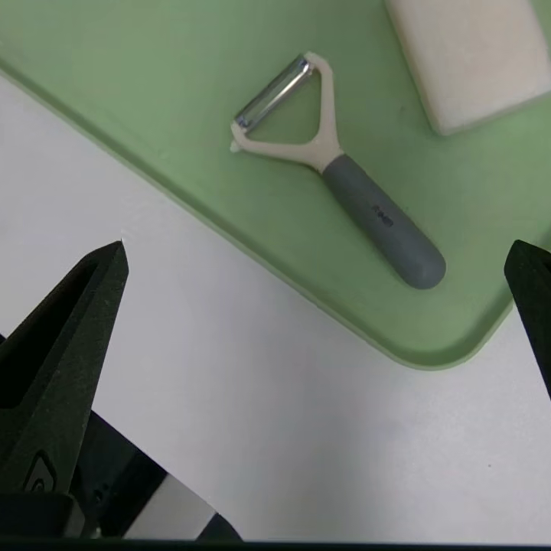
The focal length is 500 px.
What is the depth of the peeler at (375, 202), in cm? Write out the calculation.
Physical size ≈ 14.5 cm
Edge pixels: (266, 87), (443, 275)
Size in the image = √((443 − 266)² + (275 − 87)²) = 258 px
Depth = focal length × physical size ÷ size in the image = 500 × 14.5 ÷ 258 = 28.1 cm
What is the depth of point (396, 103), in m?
0.28
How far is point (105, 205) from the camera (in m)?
0.31
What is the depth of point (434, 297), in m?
0.28
